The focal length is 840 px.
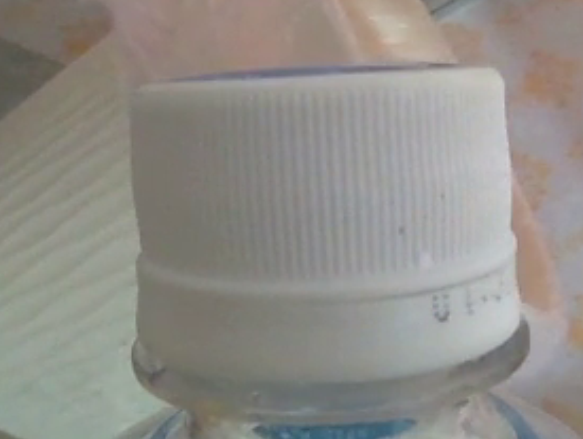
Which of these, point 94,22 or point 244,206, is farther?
point 94,22

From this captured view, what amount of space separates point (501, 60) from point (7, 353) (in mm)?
519

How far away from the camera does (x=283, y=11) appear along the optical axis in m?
0.327

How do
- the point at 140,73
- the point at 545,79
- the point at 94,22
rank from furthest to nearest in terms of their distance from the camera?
the point at 545,79, the point at 94,22, the point at 140,73

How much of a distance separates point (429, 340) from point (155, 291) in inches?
1.00

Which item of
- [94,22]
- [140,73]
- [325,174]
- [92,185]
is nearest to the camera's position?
[325,174]

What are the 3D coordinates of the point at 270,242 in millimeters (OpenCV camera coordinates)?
(-2, 2, 71)

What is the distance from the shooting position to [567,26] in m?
0.731

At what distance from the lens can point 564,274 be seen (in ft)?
2.307

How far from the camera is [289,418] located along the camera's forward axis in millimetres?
72

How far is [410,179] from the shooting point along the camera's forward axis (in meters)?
0.072

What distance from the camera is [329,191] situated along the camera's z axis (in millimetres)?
70

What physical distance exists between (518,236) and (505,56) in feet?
0.984

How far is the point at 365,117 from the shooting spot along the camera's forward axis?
70mm

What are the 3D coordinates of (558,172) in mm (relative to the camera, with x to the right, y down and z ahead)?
(234, -41, 719)

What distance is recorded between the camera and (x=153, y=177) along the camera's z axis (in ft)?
0.252

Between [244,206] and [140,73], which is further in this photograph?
[140,73]

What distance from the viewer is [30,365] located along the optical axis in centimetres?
42.3

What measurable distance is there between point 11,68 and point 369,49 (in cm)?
28.7

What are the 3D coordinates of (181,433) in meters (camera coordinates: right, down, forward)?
(-0.010, 0.020, 0.079)

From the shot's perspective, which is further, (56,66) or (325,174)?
(56,66)

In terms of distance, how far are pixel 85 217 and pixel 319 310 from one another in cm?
33.2
